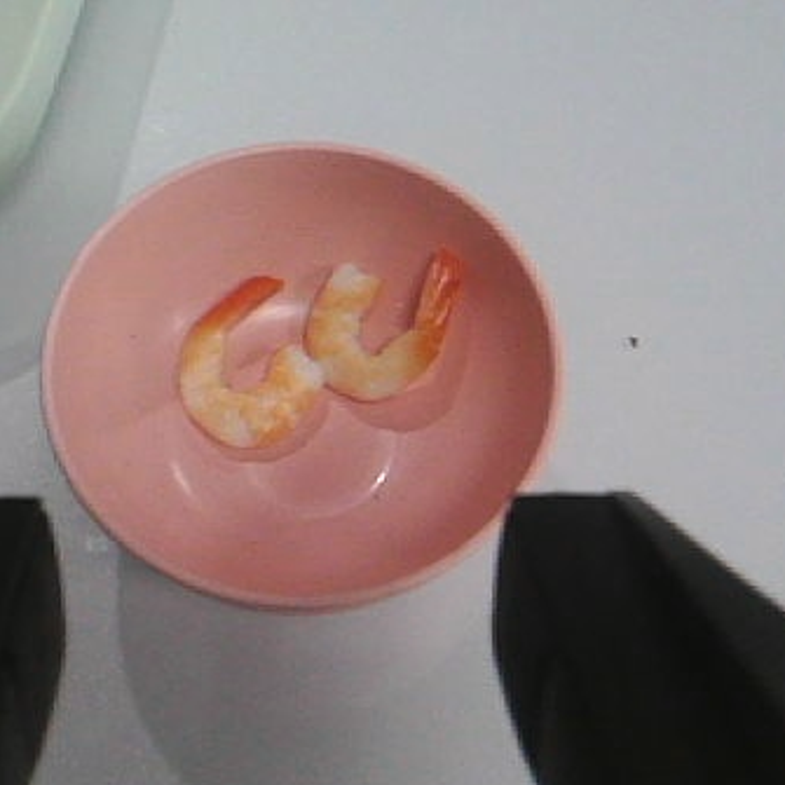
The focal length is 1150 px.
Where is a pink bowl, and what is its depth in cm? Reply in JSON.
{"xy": [343, 514], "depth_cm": 32.7}
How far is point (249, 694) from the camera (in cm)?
31.1
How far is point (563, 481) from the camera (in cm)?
33.8
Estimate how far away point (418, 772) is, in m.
0.30
